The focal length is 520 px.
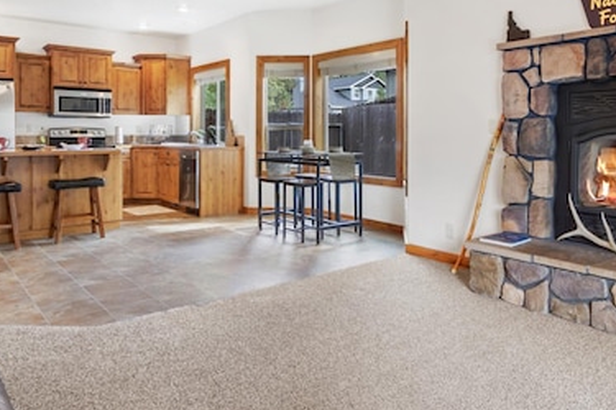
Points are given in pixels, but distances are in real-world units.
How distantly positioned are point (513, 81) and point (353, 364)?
7.63 feet

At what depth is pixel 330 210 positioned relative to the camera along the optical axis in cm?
673

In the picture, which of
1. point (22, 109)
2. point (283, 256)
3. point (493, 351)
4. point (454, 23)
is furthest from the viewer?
point (22, 109)

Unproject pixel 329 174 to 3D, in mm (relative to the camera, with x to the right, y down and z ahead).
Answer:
(247, -343, 5690)

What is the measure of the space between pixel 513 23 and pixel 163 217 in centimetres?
522

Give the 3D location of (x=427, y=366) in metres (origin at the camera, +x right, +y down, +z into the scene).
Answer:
(0.59, 0.78, 2.58)

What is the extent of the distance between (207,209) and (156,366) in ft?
15.2

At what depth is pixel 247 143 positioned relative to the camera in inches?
290

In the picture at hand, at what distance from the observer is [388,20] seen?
575cm

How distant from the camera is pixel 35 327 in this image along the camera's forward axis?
3.28m

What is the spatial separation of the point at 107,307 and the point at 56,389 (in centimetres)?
114

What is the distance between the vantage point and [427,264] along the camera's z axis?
173 inches

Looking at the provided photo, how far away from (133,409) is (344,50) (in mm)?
5047

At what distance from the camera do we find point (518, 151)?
3.65 metres

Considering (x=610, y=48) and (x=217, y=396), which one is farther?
(x=610, y=48)

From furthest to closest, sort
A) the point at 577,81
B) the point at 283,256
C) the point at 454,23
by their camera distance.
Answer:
1. the point at 283,256
2. the point at 454,23
3. the point at 577,81

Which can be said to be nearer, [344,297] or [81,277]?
[344,297]

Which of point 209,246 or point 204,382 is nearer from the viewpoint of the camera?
point 204,382

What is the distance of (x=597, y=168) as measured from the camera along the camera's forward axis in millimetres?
3401

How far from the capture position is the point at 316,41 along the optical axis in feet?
22.4

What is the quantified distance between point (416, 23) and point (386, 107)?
1.77m

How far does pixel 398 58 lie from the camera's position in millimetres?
5666

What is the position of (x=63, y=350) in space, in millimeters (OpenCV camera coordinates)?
(-1253, 737, 2933)
